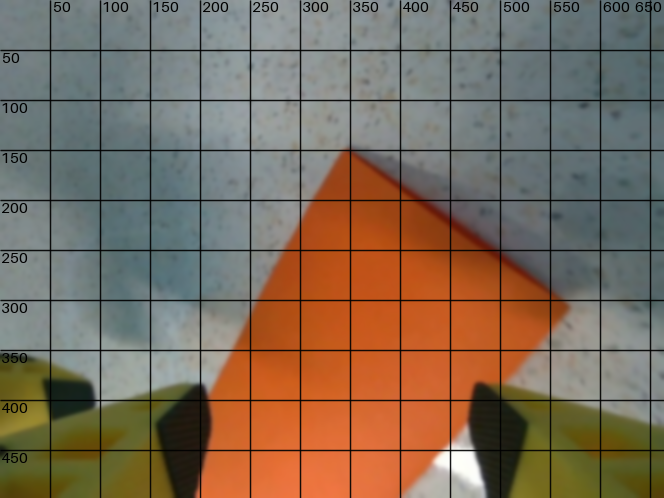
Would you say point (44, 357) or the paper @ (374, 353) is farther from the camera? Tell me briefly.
Farther: point (44, 357)
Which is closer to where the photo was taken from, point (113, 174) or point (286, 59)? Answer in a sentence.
Point (286, 59) is closest.
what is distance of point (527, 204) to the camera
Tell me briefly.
Depth: 125 mm.
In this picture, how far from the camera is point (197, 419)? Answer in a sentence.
I'd estimate 87 mm.
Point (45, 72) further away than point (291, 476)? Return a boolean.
true
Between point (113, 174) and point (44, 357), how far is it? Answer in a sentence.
It comes to 171 mm.
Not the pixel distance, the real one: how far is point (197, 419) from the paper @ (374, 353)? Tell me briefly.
Somewhere around 83 mm.
